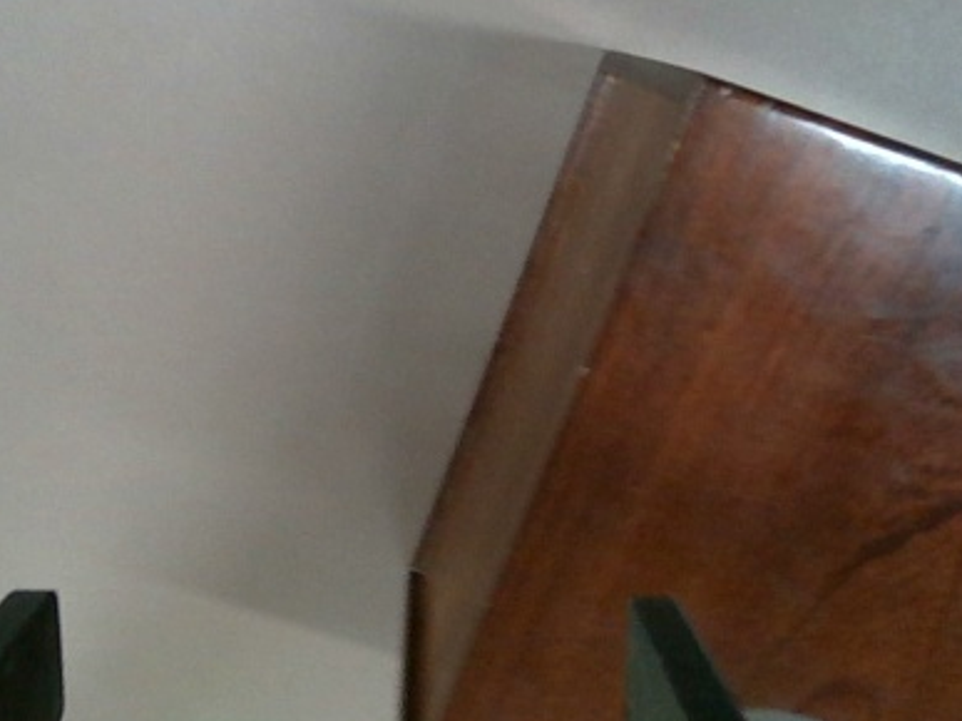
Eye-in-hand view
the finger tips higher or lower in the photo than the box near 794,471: Lower.
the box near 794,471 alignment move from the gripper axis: 15.8 centimetres to the right / 2.7 centimetres down.
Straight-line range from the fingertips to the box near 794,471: 25.4 centimetres.
